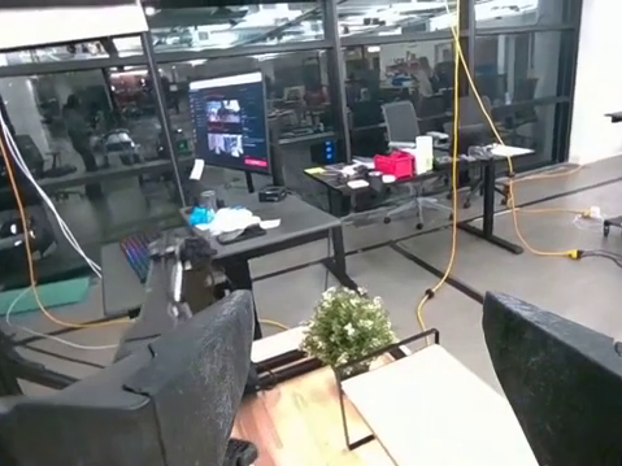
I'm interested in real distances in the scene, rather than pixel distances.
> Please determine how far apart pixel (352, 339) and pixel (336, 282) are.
Approximately 2.31 meters.
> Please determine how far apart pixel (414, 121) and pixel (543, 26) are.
Approximately 2.06 meters.
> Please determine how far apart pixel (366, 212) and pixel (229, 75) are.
Approximately 2.92 meters.
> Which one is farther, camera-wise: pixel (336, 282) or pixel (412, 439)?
Pixel (336, 282).
